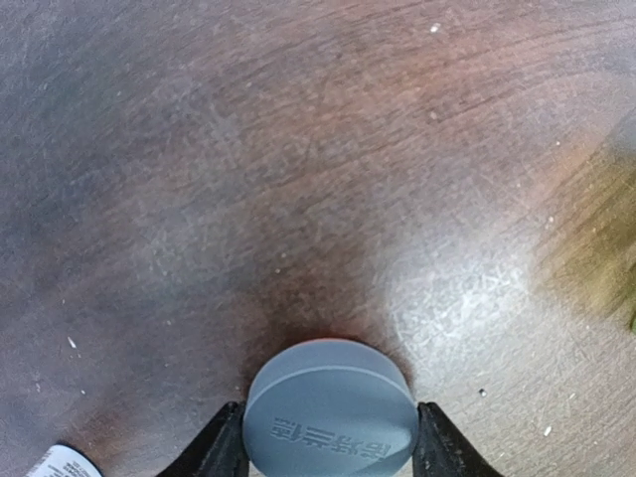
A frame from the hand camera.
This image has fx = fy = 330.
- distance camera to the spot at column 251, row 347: 0.097m
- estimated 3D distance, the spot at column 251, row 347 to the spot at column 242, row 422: 0.023m
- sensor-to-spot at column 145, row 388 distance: 0.098m
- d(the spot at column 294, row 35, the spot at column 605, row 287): 0.141m
